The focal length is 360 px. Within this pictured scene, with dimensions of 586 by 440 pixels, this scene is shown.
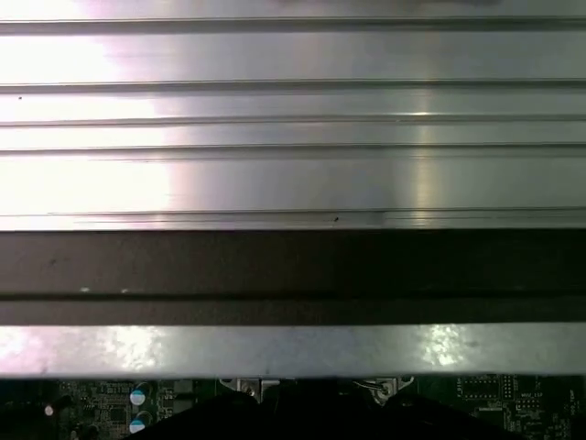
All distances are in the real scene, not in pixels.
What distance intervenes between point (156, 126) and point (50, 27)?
0.287ft

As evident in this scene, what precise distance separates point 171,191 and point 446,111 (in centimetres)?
16.9

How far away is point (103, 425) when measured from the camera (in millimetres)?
192

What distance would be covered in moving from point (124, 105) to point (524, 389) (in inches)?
10.86

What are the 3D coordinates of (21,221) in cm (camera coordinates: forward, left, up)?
(21.2, 16.0, 0.2)

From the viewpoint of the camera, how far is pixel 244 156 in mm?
216

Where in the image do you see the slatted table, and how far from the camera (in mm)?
(294, 137), 214 mm

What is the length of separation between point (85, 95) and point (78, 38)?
0.035 metres

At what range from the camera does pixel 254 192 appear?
0.216m

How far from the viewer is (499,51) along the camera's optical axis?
209 mm

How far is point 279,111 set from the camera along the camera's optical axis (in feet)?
0.700

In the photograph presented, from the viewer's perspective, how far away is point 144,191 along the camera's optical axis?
0.705 feet

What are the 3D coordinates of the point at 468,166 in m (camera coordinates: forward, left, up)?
(0.217, -0.106, 0.035)

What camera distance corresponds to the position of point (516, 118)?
21.2 centimetres

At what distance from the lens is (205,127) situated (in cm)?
21.4
